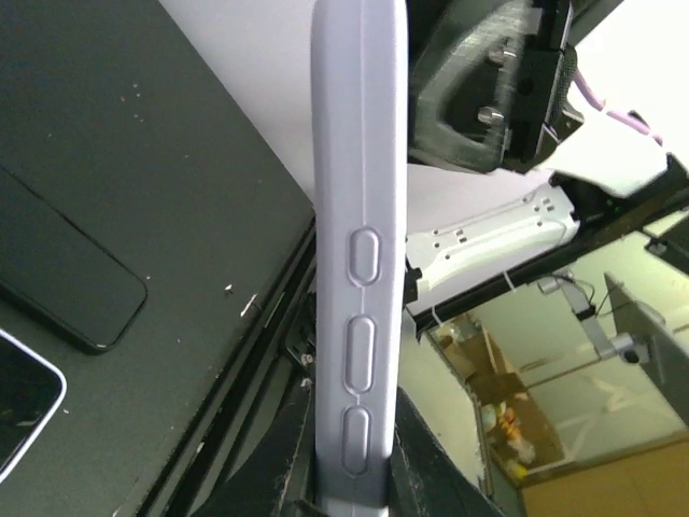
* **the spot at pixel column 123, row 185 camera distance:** 39.0 cm.
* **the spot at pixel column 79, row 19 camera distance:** 45.3 cm.
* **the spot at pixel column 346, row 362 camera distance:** 6.2 cm.
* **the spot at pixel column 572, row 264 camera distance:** 77.0 cm.
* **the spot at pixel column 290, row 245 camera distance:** 60.7 cm.
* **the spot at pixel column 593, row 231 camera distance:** 46.1 cm.
